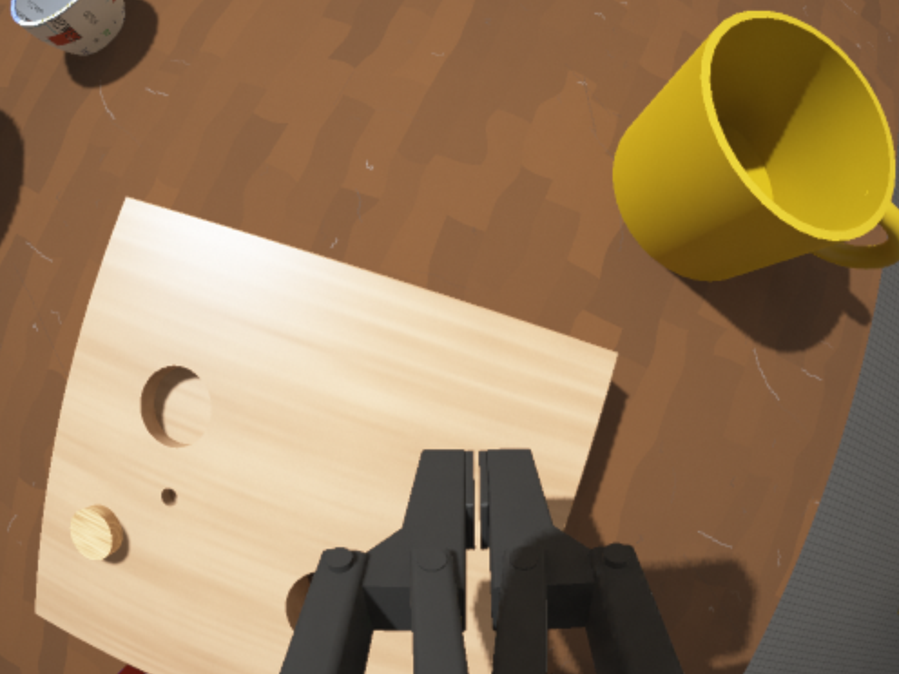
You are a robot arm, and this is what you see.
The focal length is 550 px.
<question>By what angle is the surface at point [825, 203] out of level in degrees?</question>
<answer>about 90 deg</answer>
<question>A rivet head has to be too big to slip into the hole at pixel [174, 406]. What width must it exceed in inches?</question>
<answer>about 1.0 inches</answer>
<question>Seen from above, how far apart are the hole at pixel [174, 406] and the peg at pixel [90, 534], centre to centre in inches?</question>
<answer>about 2.1 inches</answer>
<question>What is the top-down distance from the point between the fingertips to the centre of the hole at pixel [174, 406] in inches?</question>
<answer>about 3.6 inches</answer>
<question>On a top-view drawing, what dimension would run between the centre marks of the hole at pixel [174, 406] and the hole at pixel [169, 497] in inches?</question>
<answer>about 1.2 inches</answer>
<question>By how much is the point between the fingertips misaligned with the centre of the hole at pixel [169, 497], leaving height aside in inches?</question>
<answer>about 3.8 inches</answer>
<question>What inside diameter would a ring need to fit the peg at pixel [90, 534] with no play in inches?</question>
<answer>about 0.7 inches</answer>
